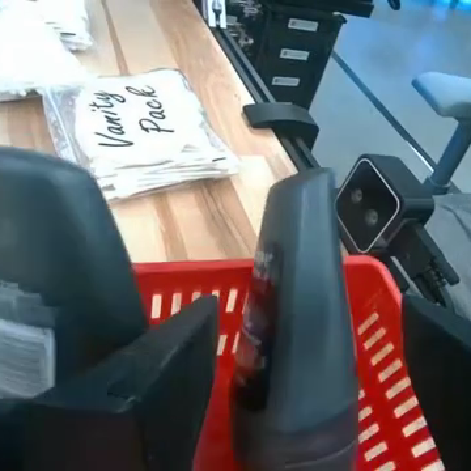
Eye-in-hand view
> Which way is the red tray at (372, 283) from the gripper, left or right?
right
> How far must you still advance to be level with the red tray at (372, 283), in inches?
approx. 2.3 in
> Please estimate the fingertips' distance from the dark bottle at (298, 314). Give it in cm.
approx. 1.5 cm
